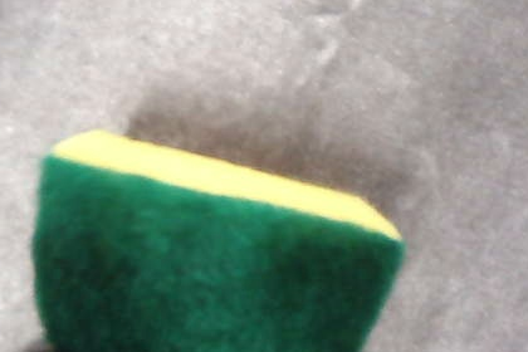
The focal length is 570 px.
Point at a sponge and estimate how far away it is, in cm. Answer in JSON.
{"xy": [213, 289], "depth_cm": 10.5}
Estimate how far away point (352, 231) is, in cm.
10.2
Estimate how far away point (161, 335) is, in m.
0.107
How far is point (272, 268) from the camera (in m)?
0.104
